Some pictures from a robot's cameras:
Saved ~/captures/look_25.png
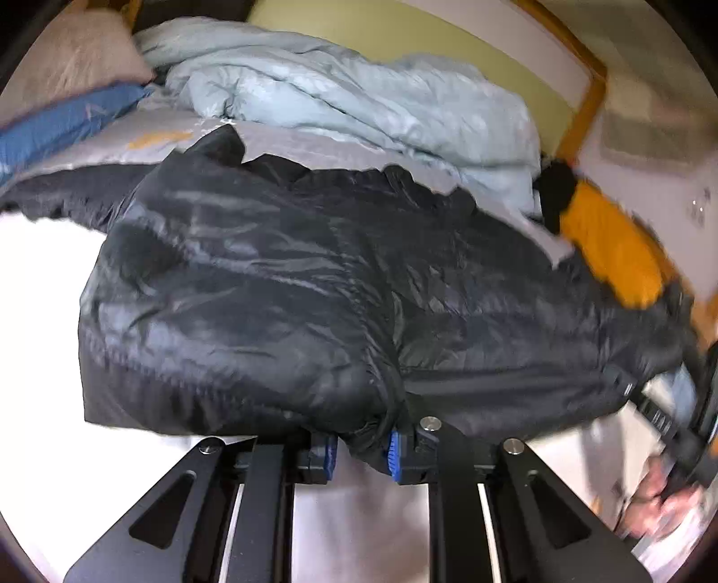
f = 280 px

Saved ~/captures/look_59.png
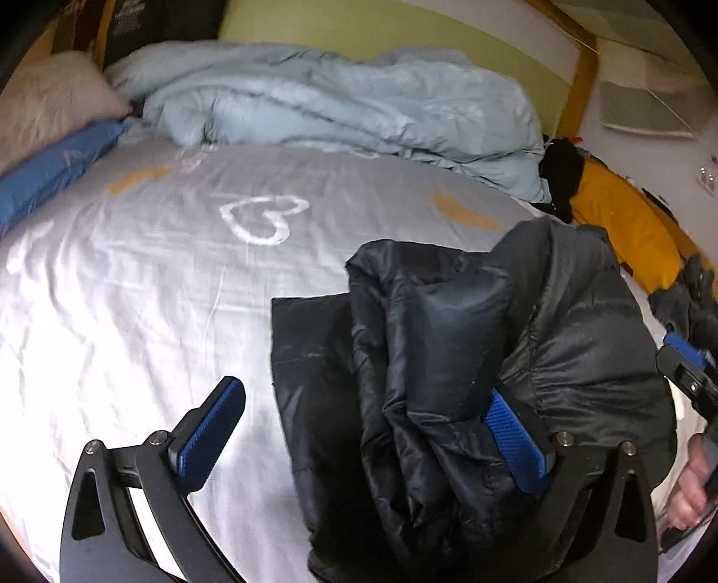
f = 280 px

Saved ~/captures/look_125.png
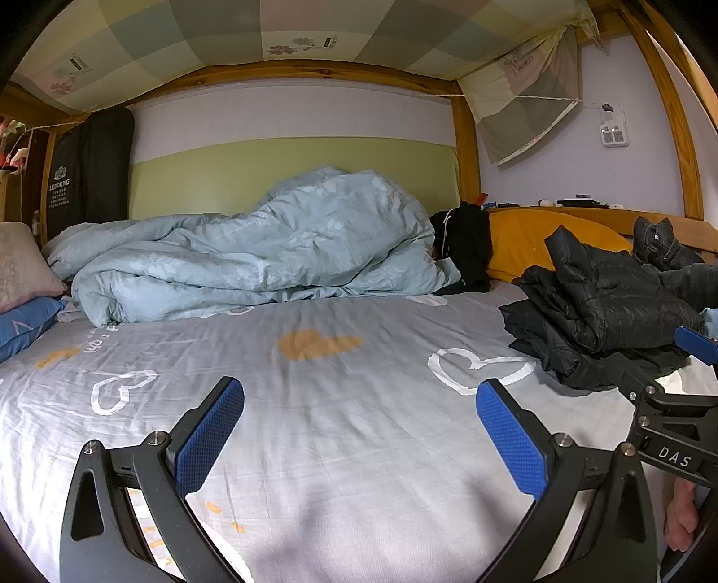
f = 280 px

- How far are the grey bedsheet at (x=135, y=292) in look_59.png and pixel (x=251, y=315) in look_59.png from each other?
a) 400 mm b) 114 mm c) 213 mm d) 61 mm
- b
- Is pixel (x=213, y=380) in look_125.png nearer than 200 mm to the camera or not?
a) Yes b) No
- b
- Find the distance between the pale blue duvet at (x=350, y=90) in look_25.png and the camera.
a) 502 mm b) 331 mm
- a
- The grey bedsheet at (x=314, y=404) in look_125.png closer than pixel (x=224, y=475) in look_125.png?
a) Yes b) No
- b
